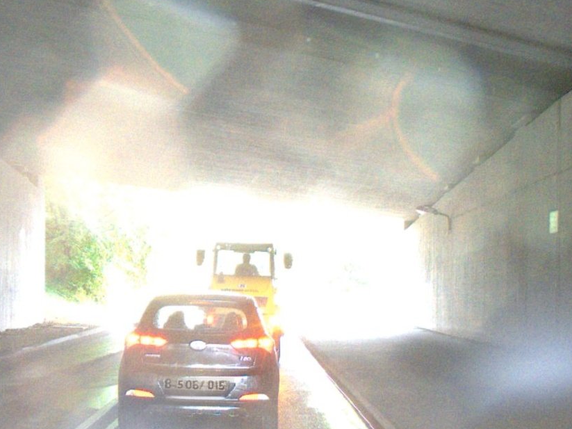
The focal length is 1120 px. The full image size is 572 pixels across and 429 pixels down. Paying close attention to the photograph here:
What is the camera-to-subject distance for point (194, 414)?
11.0 meters

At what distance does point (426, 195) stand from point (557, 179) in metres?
17.2

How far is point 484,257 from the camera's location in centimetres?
3165

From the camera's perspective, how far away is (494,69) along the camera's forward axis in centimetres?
2522

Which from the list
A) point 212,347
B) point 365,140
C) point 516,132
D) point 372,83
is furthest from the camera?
point 365,140

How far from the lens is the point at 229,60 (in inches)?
920

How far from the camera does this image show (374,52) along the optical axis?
78.4 ft

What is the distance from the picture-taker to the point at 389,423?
12201 mm

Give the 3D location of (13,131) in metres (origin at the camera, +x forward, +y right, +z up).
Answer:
(31.29, -7.65, 2.23)

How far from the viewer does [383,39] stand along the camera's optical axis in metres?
23.1

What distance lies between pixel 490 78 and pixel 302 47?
17.1 ft

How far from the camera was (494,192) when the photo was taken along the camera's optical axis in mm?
30710

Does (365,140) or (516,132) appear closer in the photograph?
(516,132)

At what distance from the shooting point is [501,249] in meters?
29.6

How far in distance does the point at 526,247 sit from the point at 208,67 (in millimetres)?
8799

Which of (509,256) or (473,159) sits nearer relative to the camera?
(509,256)

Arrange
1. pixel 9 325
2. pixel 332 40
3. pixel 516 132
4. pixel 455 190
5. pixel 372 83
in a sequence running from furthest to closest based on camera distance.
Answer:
pixel 455 190, pixel 9 325, pixel 516 132, pixel 372 83, pixel 332 40

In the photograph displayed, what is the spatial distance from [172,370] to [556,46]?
1490 cm

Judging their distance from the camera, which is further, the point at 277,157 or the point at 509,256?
the point at 277,157

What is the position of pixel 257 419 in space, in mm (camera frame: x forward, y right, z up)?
(11176, -287, -1960)

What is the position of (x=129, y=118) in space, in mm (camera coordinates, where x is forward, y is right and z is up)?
(29355, -4103, 2383)

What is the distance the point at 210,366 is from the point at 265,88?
15.2 m

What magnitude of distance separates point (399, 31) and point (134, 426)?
13.4 meters
